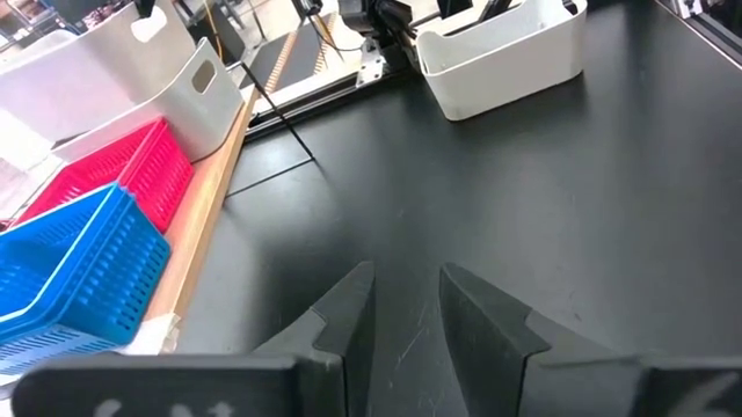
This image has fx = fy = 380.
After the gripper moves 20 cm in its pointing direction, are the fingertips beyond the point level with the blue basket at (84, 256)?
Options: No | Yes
Yes
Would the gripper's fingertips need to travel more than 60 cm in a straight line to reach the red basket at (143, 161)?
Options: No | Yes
No
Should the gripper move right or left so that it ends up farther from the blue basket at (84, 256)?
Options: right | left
right
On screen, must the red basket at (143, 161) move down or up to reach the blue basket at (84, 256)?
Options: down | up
down
